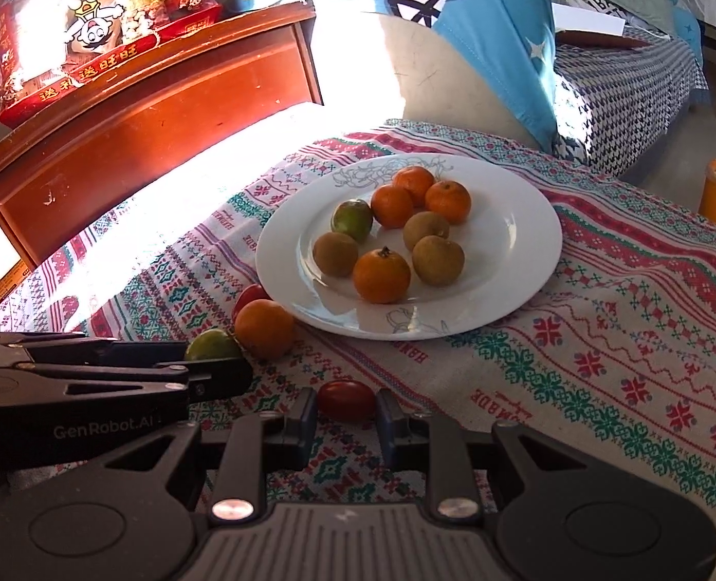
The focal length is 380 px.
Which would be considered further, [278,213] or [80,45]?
[80,45]

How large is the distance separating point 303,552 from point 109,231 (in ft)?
1.39

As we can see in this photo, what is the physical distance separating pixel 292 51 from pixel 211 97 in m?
0.13

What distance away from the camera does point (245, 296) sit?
0.726 ft

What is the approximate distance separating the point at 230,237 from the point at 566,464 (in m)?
0.28

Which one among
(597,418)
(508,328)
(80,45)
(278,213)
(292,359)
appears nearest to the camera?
(597,418)

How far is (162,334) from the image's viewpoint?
0.23 metres

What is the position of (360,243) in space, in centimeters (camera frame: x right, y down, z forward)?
(0.1, -3.1, 25.1)

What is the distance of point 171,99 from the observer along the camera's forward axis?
36.8cm

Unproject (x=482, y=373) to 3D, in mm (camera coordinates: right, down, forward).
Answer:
(57, 37, 166)

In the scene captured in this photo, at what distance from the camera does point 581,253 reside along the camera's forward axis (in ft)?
0.70

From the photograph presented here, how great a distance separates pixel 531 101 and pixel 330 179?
0.649 feet

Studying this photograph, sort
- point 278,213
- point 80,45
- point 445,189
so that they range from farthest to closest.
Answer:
1. point 80,45
2. point 278,213
3. point 445,189

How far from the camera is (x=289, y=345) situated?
0.20m

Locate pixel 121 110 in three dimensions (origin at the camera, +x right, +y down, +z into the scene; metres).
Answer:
(-0.261, -0.206, 0.332)

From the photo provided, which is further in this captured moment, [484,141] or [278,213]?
[484,141]

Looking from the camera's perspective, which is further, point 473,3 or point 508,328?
point 473,3

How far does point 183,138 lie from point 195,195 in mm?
107

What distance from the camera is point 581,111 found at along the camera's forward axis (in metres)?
0.37

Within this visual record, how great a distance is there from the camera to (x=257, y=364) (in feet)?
0.66

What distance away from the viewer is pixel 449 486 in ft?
0.20

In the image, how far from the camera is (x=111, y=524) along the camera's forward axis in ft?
0.14

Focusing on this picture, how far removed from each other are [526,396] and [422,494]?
0.210 ft
